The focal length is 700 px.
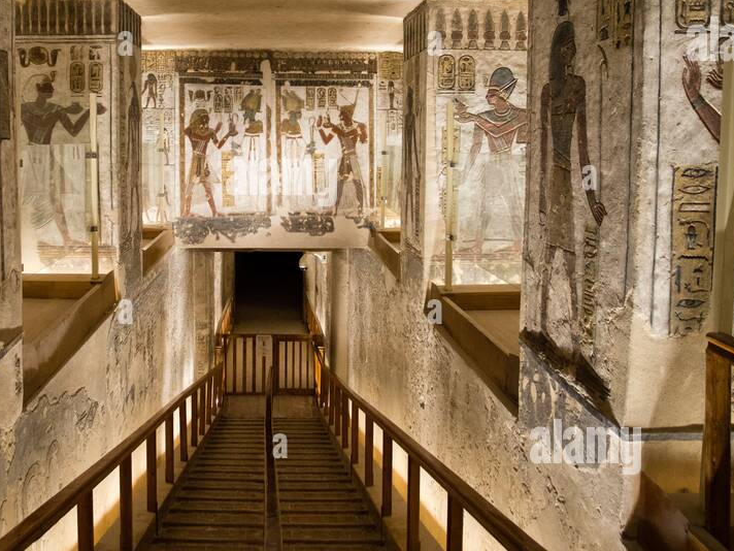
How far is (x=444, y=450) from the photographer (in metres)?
6.24

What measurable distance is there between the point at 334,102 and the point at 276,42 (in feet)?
4.10

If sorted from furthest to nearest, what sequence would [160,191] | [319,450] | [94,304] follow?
1. [160,191]
2. [319,450]
3. [94,304]

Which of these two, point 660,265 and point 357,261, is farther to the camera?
point 357,261

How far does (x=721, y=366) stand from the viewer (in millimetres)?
2471

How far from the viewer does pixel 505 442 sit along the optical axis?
463 centimetres

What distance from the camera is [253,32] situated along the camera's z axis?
27.4 ft

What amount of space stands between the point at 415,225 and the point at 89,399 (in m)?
3.49

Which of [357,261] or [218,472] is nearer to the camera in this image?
[218,472]

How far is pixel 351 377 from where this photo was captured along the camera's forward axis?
38.7 ft

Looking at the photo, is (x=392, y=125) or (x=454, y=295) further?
(x=392, y=125)

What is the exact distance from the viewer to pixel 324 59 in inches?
386

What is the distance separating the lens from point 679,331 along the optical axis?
307 cm

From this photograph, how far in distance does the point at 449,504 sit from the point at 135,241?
5095 millimetres

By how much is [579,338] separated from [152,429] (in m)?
2.80

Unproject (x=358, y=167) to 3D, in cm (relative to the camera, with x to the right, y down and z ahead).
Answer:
(-15, -157, 1011)

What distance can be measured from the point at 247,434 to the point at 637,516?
20.2 ft

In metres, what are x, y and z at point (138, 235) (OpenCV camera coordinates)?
(-2.47, -0.43, 7.30)

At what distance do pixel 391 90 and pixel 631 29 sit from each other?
7.38 metres

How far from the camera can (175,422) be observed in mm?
10812

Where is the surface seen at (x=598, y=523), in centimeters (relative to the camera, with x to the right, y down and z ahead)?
(100, 109, 335)

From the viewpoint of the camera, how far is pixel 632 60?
2.94 metres

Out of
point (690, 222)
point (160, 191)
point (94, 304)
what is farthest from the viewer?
point (160, 191)
